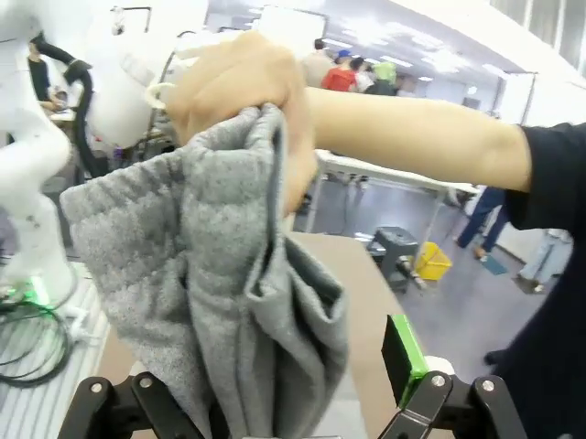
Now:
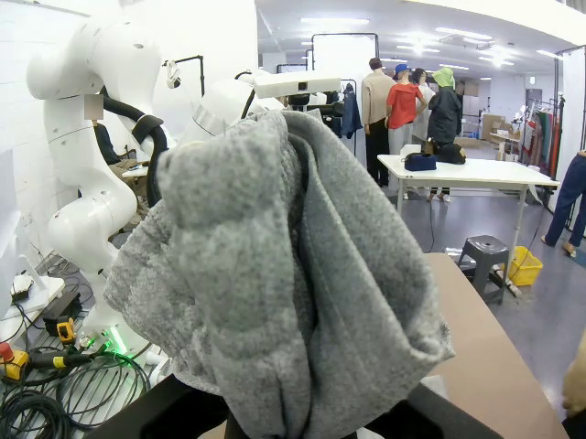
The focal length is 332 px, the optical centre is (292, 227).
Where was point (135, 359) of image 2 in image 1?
[56, 311]
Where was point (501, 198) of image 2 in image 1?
[417, 194]
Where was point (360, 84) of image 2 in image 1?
[299, 61]
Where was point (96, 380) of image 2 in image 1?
[18, 330]
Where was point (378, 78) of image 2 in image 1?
[319, 58]
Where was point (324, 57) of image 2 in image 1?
[270, 27]
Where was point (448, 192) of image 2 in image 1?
[366, 180]
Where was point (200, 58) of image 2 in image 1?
[148, 9]
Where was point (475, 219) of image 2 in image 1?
[389, 209]
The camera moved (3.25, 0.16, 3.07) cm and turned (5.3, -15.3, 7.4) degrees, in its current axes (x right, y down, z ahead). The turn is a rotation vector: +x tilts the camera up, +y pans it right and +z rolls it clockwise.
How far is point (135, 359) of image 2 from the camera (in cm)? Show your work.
In image 1: (56, 311)
Lens distortion: too large to triangulate
Depth: about 67.8 cm
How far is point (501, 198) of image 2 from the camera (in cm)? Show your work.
In image 1: (417, 194)
Lens distortion: too large to triangulate
Depth: about 380.6 cm
